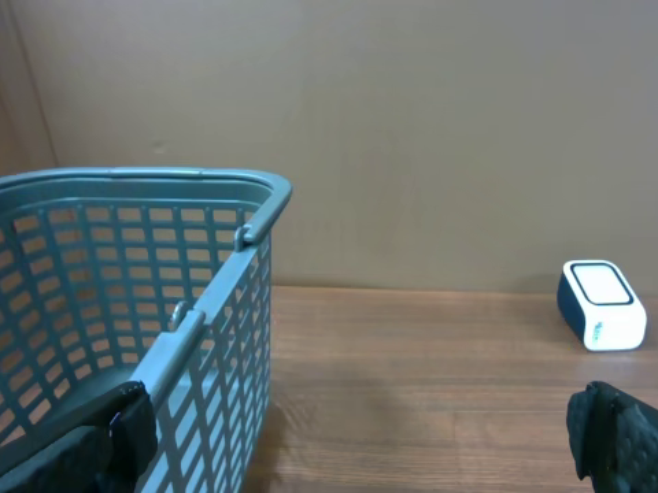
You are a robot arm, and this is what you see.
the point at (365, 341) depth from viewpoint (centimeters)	65
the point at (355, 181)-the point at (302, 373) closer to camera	point at (302, 373)
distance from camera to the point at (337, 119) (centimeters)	67
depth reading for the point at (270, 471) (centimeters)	46
